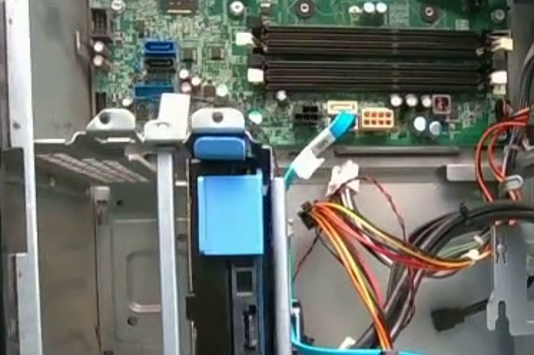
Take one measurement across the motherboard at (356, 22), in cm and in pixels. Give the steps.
Physical span ≈ 24.0 cm
Edge pixels: (92, 22), (506, 22)
Apparent span = 506 - 92 = 414 px
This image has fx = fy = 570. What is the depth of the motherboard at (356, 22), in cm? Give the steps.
Distance = focal length * physical span / apparent span = 570 * 24.0 / 414 = 33.0 cm
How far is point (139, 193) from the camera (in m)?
0.332
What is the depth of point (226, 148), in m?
0.182
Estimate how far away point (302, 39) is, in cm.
32.5
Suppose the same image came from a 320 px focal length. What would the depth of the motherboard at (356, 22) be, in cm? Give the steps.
Distance = focal length * physical span / apparent span = 320 * 24.0 / 414 = 18.6 cm
